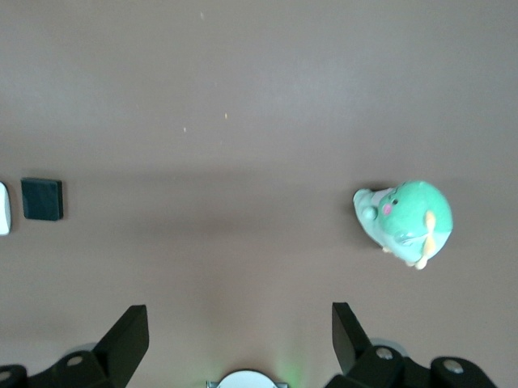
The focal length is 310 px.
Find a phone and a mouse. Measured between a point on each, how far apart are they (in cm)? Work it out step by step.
Phone: at (42, 199), depth ≈ 62.2 cm
Mouse: at (2, 208), depth ≈ 62.4 cm
Gap across the image ≈ 8.3 cm
Depth gap = 62.4 - 62.2 = 0.2 cm
Distance = sqrt(gap across the image^2 + depth gap^2) = sqrt(8.3^2 + 0.2^2) = 8.3 cm
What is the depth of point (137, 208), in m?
0.635
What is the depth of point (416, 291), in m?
0.654
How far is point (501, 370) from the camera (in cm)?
68.8
